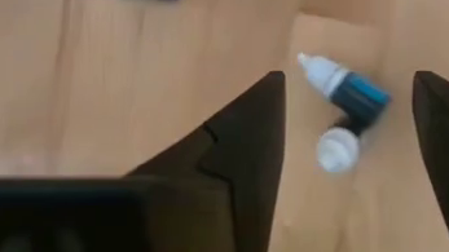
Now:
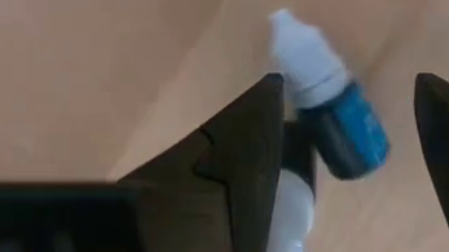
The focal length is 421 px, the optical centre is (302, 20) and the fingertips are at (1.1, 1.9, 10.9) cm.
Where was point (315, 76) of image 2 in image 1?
[326, 76]
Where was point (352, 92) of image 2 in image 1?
[350, 78]
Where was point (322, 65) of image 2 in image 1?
[329, 68]
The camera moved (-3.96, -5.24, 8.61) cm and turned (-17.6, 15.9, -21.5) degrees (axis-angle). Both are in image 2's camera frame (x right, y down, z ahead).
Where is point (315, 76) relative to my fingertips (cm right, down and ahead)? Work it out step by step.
Match in image 1: (326, 76)
Lens distortion: small
Corrected for the turn = (326, 76) rotated by (17.6, -15.9, 21.5) degrees = (211, -70)
Parallax in y = -70 - 76 = -146 px
Pixels from centre = -70 - 20 = -90 px
Depth = (focal length * move down - pixels from centre * move ahead) / parallax = (421 * (-5.24) - (-90) * 8.61) / (-146) = (-2206.04 - (-774.9)) / (-146) = -1431.14 / (-146) = 9.8 cm
Right of the camera = (x - centre x) * depth / focal length = (315 - 302) * 9.8 / 421 = 0.3 cm
Down from the camera = (y - centre y) * depth / focal length = (76 - 20) * 9.8 / 421 = 1.3 cm
From the fingertips = (right, down, depth) - fingertips = (0.3, 1.3, 9.8) - (1.1, 1.9, 10.9) = (-0.8, -0.6, -1.1) cm
Between the fingers? yes
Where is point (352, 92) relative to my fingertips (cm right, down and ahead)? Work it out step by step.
Match in image 1: (350, 78)
Lens distortion: small
Corrected for the turn = (350, 78) rotated by (17.6, -15.9, 21.5) degrees = (234, -59)
Parallax in y = -59 - 92 = -151 px
Pixels from centre = -59 - 20 = -79 px
Depth = (focal length * move down - pixels from centre * move ahead) / parallax = (421 * (-5.24) - (-79) * 8.61) / (-151) = (-2206.04 - (-680.19)) / (-151) = -1525.85 / (-151) = 10.1 cm
Right of the camera = (x - centre x) * depth / focal length = (352 - 302) * 10.1 / 421 = 1.2 cm
Down from the camera = (y - centre y) * depth / focal length = (92 - 20) * 10.1 / 421 = 1.7 cm
From the fingertips = (right, down, depth) - fingertips = (1.2, 1.7, 10.1) - (1.1, 1.9, 10.9) = (0.1, -0.2, -0.8) cm
Between the fingers? yes
